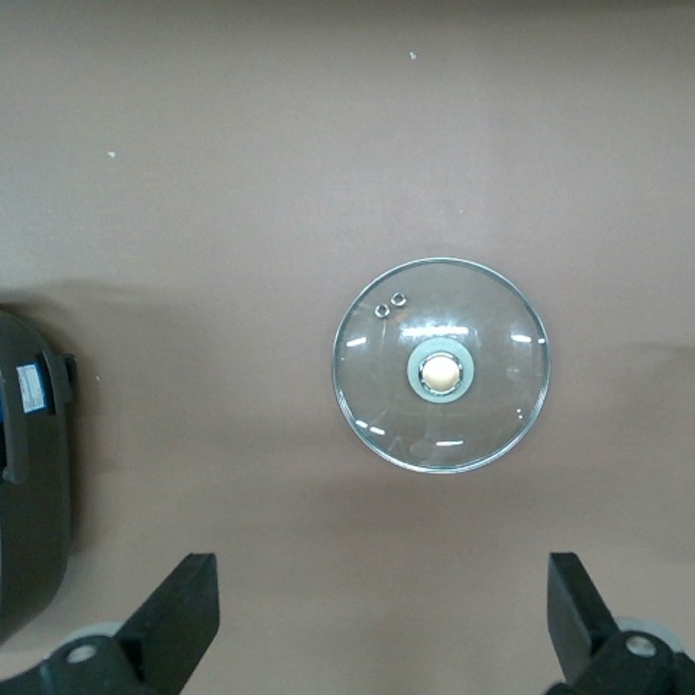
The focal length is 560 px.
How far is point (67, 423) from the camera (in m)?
0.635
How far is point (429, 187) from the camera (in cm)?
61.2
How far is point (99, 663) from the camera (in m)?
0.100
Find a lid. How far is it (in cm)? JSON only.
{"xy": [442, 365], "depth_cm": 61.0}
